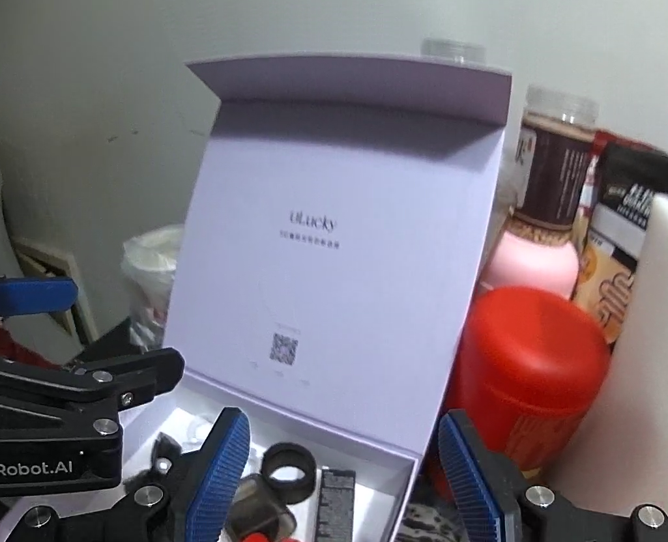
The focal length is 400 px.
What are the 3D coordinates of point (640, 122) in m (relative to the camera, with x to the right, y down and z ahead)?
(0.287, -0.151, 0.279)

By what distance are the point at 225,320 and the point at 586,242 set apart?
0.958ft

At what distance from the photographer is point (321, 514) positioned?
0.769 feet

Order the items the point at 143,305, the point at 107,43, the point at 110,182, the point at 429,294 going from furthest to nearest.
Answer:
the point at 110,182 > the point at 107,43 > the point at 143,305 > the point at 429,294

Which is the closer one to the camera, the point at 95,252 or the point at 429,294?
the point at 429,294

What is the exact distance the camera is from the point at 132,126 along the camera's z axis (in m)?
0.554

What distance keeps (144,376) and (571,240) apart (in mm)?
313

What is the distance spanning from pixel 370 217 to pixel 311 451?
0.175m

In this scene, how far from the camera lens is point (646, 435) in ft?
0.411

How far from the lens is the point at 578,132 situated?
0.236 meters

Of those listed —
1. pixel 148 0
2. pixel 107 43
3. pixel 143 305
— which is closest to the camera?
pixel 143 305

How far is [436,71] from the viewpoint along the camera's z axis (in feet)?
0.669

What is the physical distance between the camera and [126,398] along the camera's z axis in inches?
4.68

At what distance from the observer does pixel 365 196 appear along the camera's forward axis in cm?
26.1

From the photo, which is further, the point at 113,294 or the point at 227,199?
the point at 113,294

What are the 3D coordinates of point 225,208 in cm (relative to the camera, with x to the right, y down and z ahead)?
(-8.3, -4.9, 29.8)

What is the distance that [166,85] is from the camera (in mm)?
494

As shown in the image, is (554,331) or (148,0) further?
(148,0)

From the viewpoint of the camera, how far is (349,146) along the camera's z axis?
0.267 meters

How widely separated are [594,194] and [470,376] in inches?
7.89

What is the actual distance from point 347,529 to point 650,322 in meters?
0.221

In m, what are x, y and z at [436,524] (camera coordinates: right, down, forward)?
(0.077, 0.187, 0.249)

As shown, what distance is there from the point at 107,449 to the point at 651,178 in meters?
0.337
